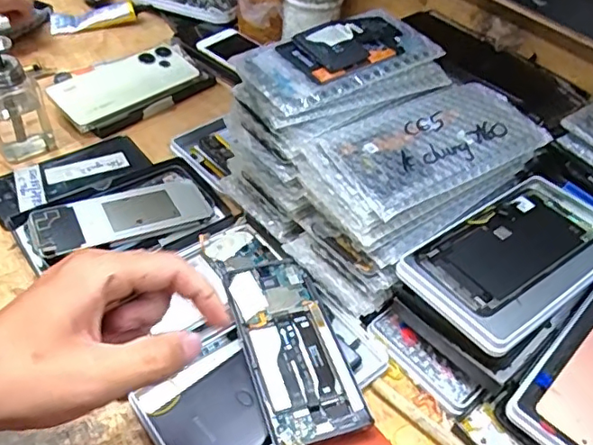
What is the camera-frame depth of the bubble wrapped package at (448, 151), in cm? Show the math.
Edges: (349, 182), (512, 105)
Real size across the view ≈ 14.6 cm
Apparent size = sqrt((512 - 349)^2 + (182 - 105)^2) = 180 px
Focal length ≈ 570 px
Distance from the camera = focal length * real size / apparent size = 570 * 14.6 / 180 = 46.2 cm
